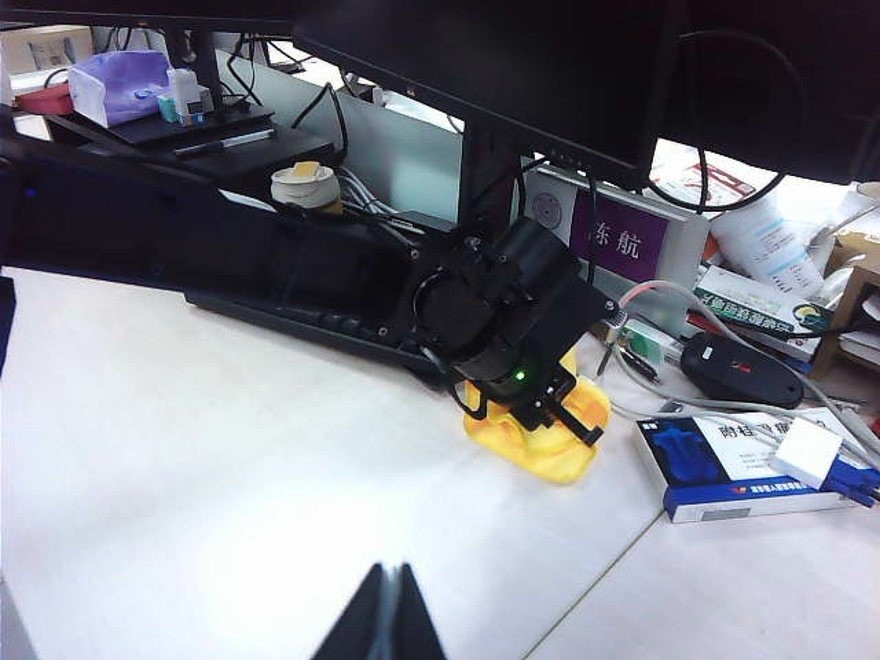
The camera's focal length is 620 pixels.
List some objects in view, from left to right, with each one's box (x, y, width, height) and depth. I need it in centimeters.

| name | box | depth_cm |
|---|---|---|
| cardboard box | [0, 25, 94, 51] | 130.1 |
| small white bottle | [166, 69, 38, 57] | 92.3 |
| tape roll | [271, 161, 70, 48] | 76.5 |
| black computer monitor | [294, 0, 388, 188] | 44.5 |
| purple name plate | [569, 190, 99, 92] | 65.1 |
| cardboard box | [619, 318, 64, 49] | 66.9 |
| blue and white box | [635, 408, 220, 114] | 51.9 |
| black computer monitor | [663, 0, 217, 183] | 63.2 |
| cardboard box | [694, 267, 139, 95] | 65.2 |
| small white bottle | [711, 195, 111, 103] | 66.8 |
| white plastic connector | [770, 418, 73, 72] | 51.5 |

